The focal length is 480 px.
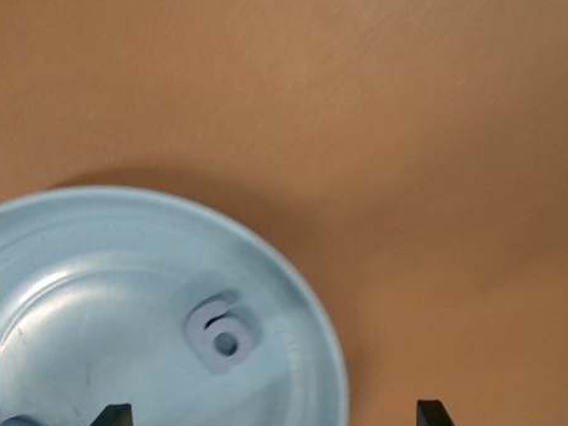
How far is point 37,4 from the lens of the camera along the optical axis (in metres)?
0.197

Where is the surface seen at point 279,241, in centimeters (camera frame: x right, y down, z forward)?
(-0.2, 1.3, 22.1)

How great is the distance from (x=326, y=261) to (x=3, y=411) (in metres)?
0.162

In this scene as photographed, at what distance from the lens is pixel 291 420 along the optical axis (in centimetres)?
22.6

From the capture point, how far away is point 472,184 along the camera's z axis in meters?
0.223

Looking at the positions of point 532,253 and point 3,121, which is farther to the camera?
point 532,253

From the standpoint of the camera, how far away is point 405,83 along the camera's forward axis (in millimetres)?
214

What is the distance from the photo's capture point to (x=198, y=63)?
0.206 m

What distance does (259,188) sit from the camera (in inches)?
8.50

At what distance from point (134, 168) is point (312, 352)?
0.113 m

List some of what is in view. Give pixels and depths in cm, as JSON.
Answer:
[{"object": "blue plate", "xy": [323, 357], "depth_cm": 21.0}]

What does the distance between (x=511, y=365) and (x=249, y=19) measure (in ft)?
0.693

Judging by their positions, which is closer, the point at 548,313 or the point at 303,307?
the point at 303,307

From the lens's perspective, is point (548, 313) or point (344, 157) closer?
point (344, 157)

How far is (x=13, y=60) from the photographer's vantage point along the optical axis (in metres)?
0.200

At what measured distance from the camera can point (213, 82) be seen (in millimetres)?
207

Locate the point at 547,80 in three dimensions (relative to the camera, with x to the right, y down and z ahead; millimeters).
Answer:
(122, -62, 219)

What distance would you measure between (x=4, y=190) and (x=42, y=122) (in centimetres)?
3.4
